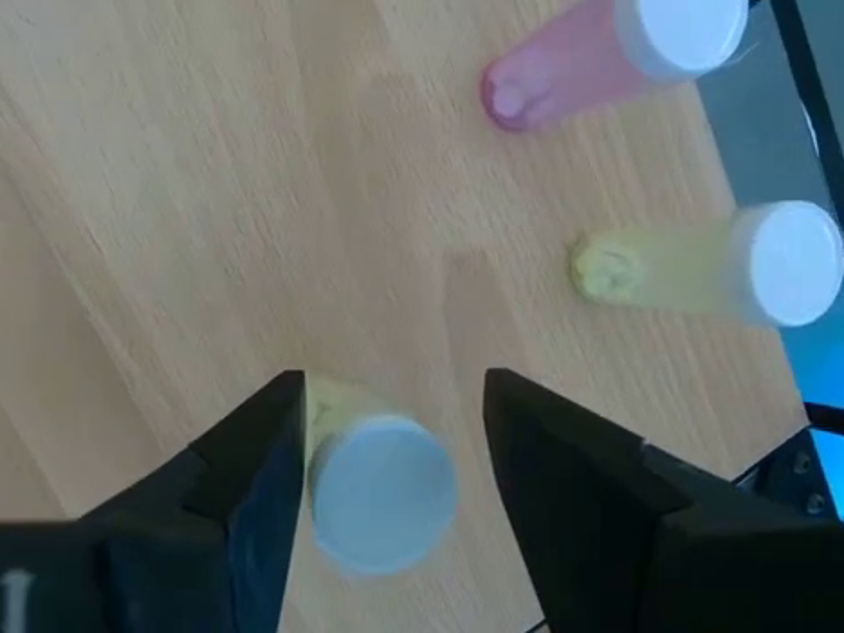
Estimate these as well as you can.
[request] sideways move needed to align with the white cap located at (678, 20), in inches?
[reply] right by 2.1
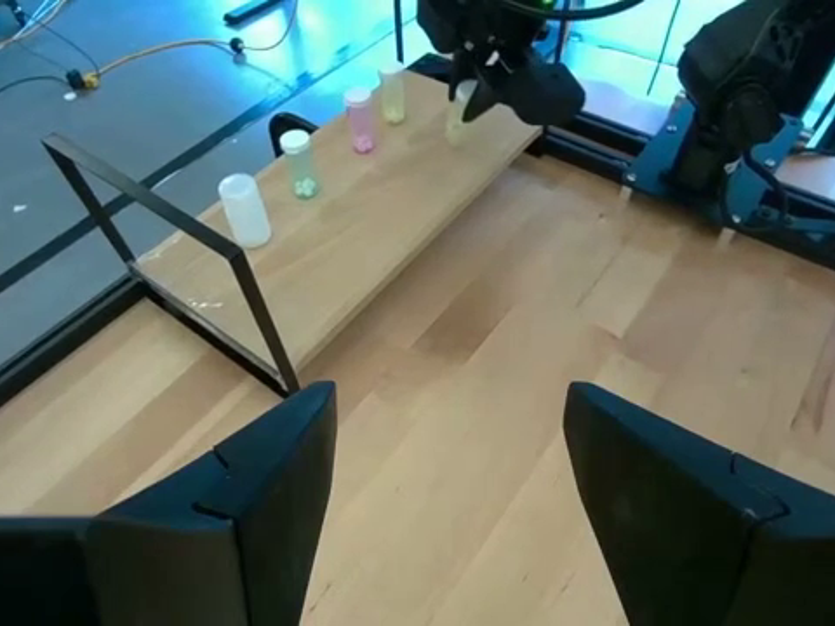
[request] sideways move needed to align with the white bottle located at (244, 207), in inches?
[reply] left by 5.6
